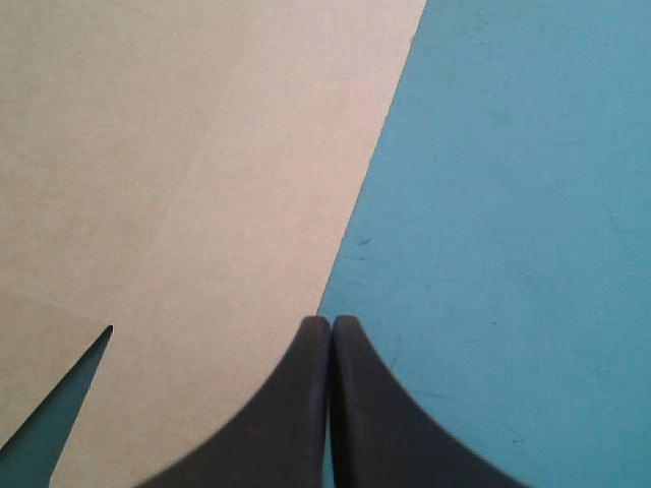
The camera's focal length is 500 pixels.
Question: The spot at <250, 150> is less than 200 mm from camera, true?
1) Yes
2) No
Answer: 2) No

Question: I want to know how far the spot at <368, 74> is from the spot at <250, 150>.
1) 92 mm
2) 20 mm
3) 55 mm
4) 33 mm
Answer: 1) 92 mm

Question: What's the depth of the spot at <560, 212> in this frame?
1) 776 mm
2) 492 mm
3) 197 mm
4) 312 mm
Answer: 4) 312 mm

Question: Where along the depth axis is the spot at <64, 237>, counting from the camera?
1) 476 mm
2) 808 mm
3) 1371 mm
4) 280 mm
Answer: 4) 280 mm

Question: How far away does the spot at <276, 456> sit from the point where this was shot?
1) 66 mm
2) 10 mm
3) 34 mm
4) 18 mm
Answer: 1) 66 mm

Question: Which is at less depth: the spot at <507, 17> or the spot at <113, 449>?
1) the spot at <507, 17>
2) the spot at <113, 449>
Answer: 2) the spot at <113, 449>

Question: Find the depth of the spot at <368, 74>.
1) 665 mm
2) 325 mm
Answer: 2) 325 mm

